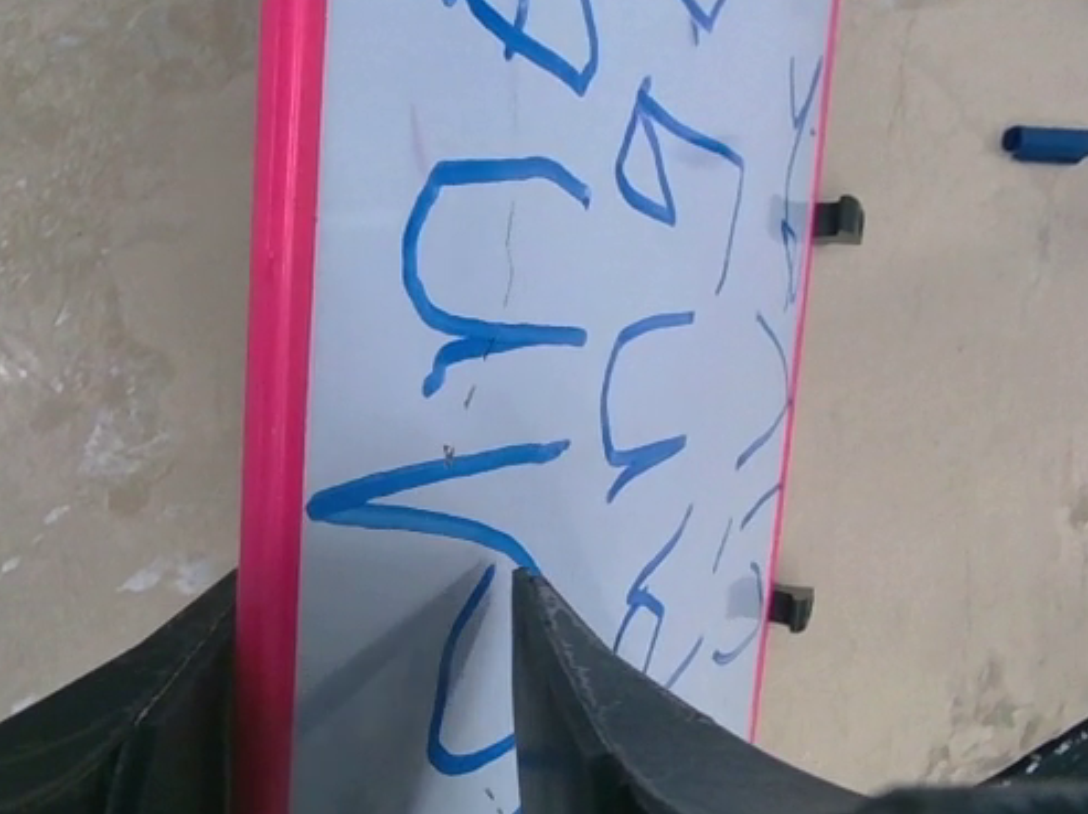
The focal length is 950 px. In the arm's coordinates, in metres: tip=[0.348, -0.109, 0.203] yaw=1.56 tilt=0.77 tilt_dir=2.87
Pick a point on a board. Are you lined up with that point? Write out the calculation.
Board: pixel (546, 73)
Going straight down, the gripper lands at: (389, 589)
Error right in the picture ≈ 0.029 m
Error up in the picture ≈ 0.082 m
Picture right, in the arm's axes = (cos(yaw), sin(yaw)) = (cos(1.56), sin(1.56)) = (0.011, 1.000)
Picture up, in the arm's axes = (-sin(yaw), cos(yaw)) = (-1.000, 0.011)
Move = error right × picture right + error up × picture up = 0.029 × (0.011, 1.000) + 0.082 × (-1.000, 0.011) = (-0.082, 0.030) m
Goal = tip + move = (0.348, -0.109) + (-0.082, 0.030) = (0.266, -0.079) m
Distance to move = √((-0.082)² + 0.030²) = 0.087 m
Lined up (within 0.02 m)? 0.087 ≥ 0.02, so no
